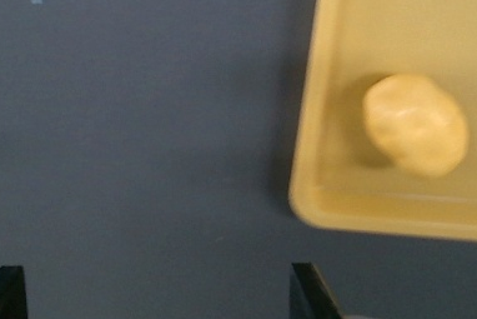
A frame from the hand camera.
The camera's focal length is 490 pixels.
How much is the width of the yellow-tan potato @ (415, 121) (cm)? 9.1 centimeters
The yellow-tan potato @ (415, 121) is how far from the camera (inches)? 14.6 inches
